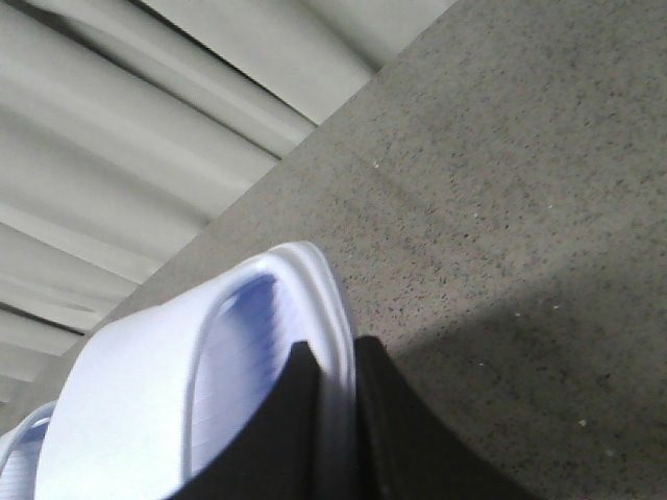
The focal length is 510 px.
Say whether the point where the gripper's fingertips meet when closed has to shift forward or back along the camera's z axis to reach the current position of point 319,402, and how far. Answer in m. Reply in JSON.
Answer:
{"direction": "back", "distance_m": 0.030}

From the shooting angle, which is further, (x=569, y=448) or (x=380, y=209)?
(x=380, y=209)

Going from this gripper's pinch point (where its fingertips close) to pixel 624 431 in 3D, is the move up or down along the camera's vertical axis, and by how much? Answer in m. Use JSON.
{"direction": "down", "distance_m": 0.058}

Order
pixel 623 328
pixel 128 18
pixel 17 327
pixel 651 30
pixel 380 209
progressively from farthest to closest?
pixel 17 327 > pixel 128 18 > pixel 380 209 > pixel 651 30 > pixel 623 328

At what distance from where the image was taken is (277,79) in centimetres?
57.3

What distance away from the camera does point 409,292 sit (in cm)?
38.4

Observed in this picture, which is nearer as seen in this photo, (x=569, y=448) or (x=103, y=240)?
(x=569, y=448)

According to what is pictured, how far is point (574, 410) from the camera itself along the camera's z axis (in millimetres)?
259

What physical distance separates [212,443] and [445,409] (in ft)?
0.666

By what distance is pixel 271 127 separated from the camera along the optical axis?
2.060 ft

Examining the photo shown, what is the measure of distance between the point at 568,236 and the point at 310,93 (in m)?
0.369

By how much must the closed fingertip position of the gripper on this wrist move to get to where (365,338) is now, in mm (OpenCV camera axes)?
(6, -10, -2)

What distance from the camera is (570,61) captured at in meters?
0.366

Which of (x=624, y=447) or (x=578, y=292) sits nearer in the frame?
(x=624, y=447)

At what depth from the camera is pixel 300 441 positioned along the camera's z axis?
74mm

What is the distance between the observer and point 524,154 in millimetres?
359

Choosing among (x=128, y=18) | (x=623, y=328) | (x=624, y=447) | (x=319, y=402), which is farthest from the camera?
(x=128, y=18)

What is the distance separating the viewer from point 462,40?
47.8 centimetres

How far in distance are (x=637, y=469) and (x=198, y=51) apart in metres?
0.526

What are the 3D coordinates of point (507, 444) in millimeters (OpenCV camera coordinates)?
(92, 111, 278)

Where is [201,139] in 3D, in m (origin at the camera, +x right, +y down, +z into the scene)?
(-0.169, -0.125, 0.637)

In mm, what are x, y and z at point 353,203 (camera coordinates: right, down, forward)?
(16, -34, 492)

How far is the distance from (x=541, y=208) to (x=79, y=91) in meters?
0.513

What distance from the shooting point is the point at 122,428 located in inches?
5.60

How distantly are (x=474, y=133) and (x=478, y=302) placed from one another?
14.7cm

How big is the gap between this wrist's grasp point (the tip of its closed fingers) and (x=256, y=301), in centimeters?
4.8

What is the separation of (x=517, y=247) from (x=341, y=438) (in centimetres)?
26.6
